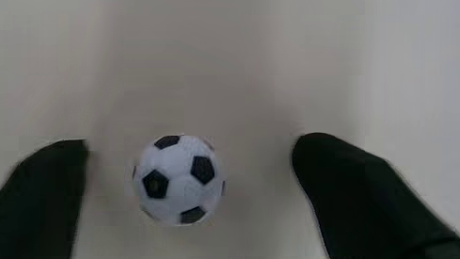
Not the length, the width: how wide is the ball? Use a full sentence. The width across the ball works out to 2.1 cm.
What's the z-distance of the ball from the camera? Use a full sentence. Looking through the camera, the ball is about 8.7 cm away.
